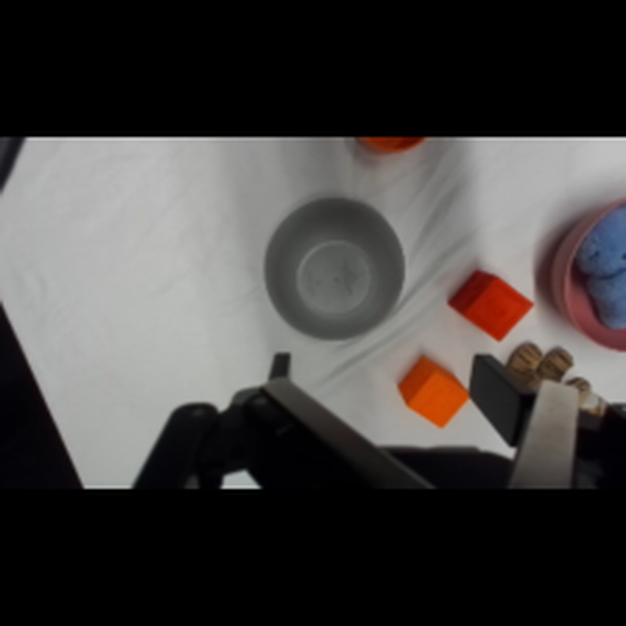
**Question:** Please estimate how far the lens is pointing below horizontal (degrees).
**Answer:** Approx. 77°

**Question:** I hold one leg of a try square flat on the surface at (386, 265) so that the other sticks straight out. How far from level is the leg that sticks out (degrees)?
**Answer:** Approx. 57°

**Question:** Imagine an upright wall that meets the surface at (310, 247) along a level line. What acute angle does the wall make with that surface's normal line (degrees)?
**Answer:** Approx. 23°

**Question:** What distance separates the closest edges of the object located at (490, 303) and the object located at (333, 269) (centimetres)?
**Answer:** Approx. 7.0 centimeters

